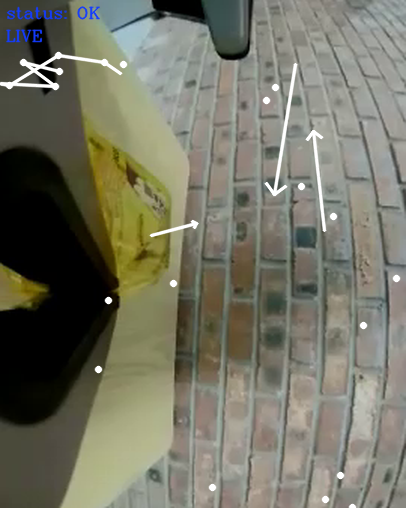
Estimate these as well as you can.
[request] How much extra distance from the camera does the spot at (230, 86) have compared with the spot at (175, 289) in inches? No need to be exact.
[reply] 7 inches.
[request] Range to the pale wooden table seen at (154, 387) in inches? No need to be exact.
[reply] 13 inches.
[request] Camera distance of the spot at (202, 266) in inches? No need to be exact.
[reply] 18 inches.
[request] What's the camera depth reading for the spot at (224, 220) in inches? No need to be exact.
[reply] 19 inches.
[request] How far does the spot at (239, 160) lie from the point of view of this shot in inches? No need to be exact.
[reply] 20 inches.
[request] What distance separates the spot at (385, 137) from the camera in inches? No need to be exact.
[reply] 16 inches.
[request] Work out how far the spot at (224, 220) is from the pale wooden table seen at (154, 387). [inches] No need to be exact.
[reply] 14 inches.
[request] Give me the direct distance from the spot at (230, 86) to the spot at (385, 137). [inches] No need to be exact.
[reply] 17 inches.
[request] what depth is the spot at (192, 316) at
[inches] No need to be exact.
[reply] 17 inches.
